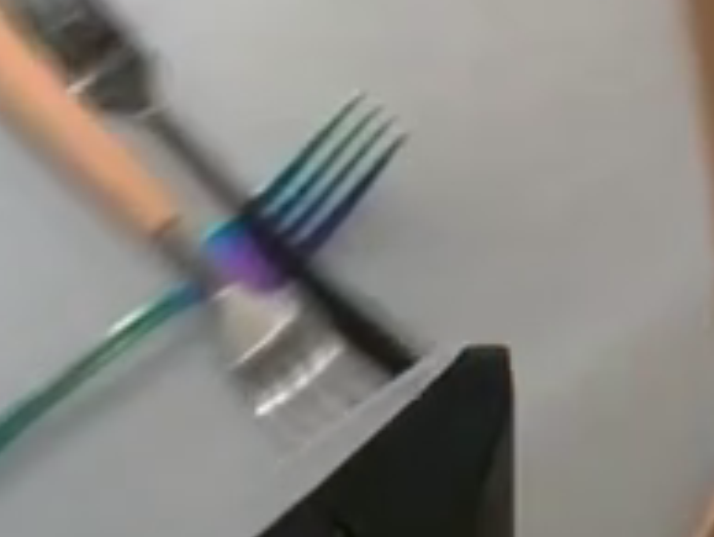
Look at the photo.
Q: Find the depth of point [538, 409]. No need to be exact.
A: Depth: 32 cm.
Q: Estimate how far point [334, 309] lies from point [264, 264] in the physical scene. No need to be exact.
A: It comes to 2 cm.
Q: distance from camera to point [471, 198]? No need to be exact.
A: Depth: 35 cm.
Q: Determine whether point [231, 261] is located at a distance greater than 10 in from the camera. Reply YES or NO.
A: YES
